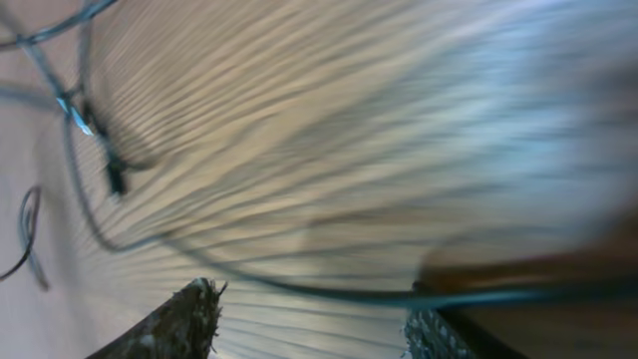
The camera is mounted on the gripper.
camera to the spot at pixel (316, 191) distance pls
Answer: approx. 12.2 cm
How far away from the viewer does the spot at pixel (35, 330) sit?
Answer: approx. 73.8 cm
What depth would a depth sensor at the camera report for the spot at pixel (110, 34)?
Answer: approx. 22.0 cm
how far away is the spot at pixel (531, 95) from the camera in this shot
Answer: approx. 7.3 cm
Are the camera and the spot at pixel (116, 61) separated by more than 30 cm?
Answer: no
What is the depth value of the spot at pixel (279, 191)?
Answer: approx. 13.5 cm
